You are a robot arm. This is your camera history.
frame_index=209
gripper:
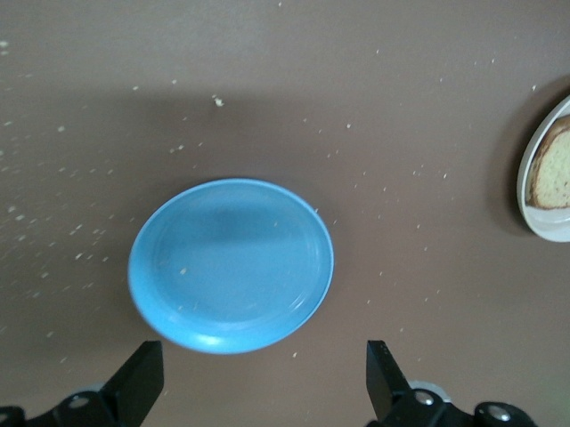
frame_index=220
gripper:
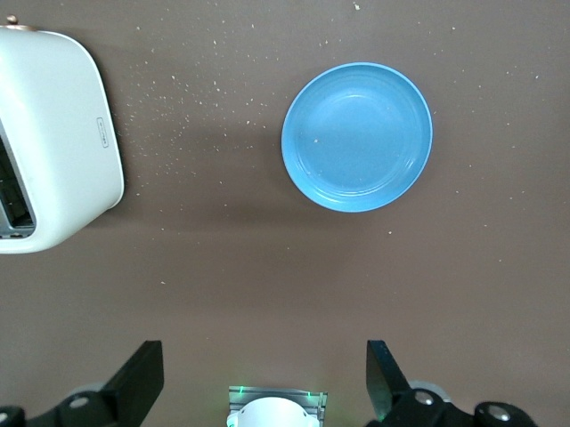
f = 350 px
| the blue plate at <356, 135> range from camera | 46.8 centimetres. |
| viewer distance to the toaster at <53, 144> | 34.6 centimetres. |
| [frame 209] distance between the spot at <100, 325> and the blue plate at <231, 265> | 15.3 centimetres. |
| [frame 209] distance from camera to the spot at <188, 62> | 28.0 centimetres. |
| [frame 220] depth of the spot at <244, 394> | 68.6 centimetres. |
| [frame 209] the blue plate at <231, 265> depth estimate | 35.3 centimetres. |
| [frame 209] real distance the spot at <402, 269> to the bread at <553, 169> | 20.7 centimetres. |
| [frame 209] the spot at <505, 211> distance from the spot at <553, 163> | 7.3 centimetres. |
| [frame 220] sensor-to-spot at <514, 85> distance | 44.7 centimetres. |
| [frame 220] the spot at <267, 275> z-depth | 57.0 centimetres. |
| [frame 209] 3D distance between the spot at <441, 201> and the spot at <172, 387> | 38.4 centimetres. |
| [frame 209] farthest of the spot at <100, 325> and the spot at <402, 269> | The spot at <402, 269>. |
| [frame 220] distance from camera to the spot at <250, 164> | 49.4 centimetres. |
